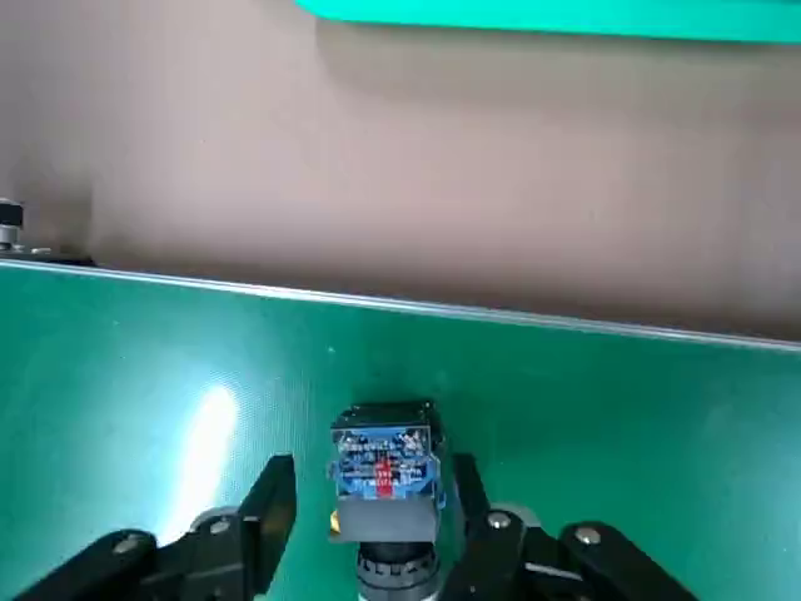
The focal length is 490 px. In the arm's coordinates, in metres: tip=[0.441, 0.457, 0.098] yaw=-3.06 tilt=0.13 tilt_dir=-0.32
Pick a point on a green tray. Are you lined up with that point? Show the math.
Green tray: pixel (771, 19)
Spot straight below the gripper: (375, 471)
Error right in the picture ~ 0.145 m
Error up in the picture ~ 0.161 m
Picture right, in the arm's axes = (cos(yaw), sin(yaw)) = (cos(-3.06), sin(-3.06)) = (-0.997, -0.082)
Picture up, in the arm's axes = (-sin(yaw), cos(yaw)) = (0.082, -0.997)
Move = error right * picture right + error up * picture up = 0.145 * (-0.997, -0.082) + 0.161 * (0.082, -0.997) = (-0.131, -0.172) m
Goal = tip + move = (0.441, 0.457) + (-0.131, -0.172) = (0.310, 0.285) m
Distance to move = sqrt((-0.131)**2 + (-0.172)**2) = 0.216 m
Lined up (within 0.02 m)? 0.216 >= 0.02, so no
